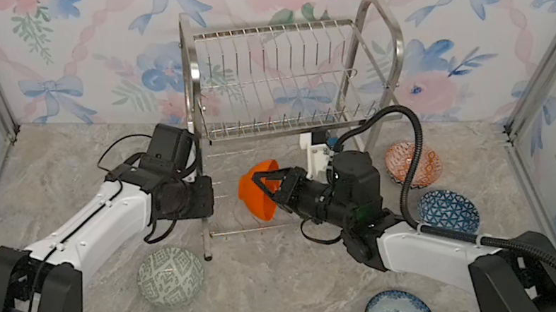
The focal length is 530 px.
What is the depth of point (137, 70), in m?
1.141
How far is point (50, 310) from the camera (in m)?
0.486
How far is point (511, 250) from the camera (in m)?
0.566
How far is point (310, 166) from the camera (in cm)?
84.7
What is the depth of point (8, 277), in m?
0.496
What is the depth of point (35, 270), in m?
0.519
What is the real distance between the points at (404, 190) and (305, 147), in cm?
20.8
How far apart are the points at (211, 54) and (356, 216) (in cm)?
53.1
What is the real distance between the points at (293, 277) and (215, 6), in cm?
54.2
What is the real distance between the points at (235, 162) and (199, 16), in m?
0.315
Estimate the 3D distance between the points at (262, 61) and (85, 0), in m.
0.379
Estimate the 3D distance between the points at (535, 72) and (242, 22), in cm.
63.8
